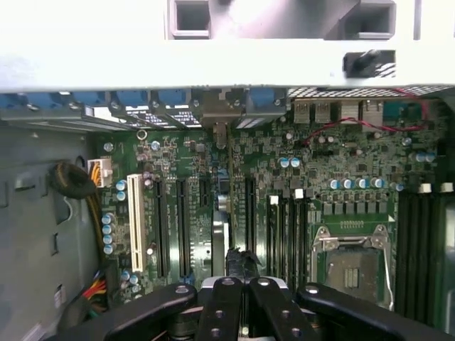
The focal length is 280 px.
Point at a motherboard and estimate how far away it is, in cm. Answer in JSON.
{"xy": [307, 188], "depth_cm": 24.1}
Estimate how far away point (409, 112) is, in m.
0.25
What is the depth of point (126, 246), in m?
0.26
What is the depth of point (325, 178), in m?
0.26
